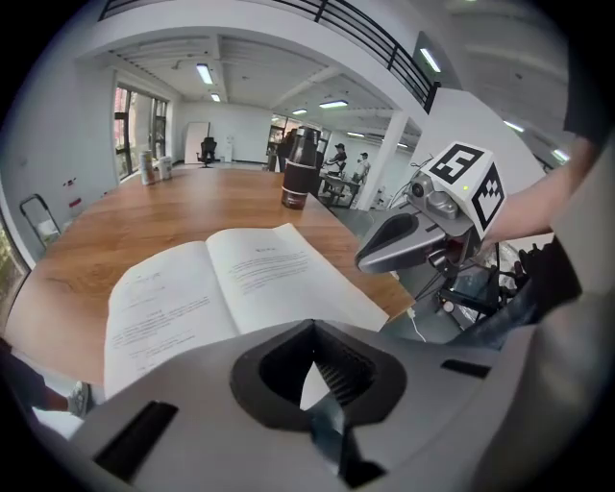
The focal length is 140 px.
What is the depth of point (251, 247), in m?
0.208
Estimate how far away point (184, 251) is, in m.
0.178
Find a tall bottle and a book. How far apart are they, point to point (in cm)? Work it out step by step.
Tall bottle: at (300, 175), depth ≈ 40.5 cm
Book: at (237, 282), depth ≈ 16.1 cm
Offset in the image plane ≈ 26.5 cm
Depth offset = 40.5 - 16.1 = 24.4 cm
Distance = √(offset in the image plane² + depth offset²) = √(26.5² + 24.4²) = 36.0 cm
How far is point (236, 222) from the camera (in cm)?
33.7
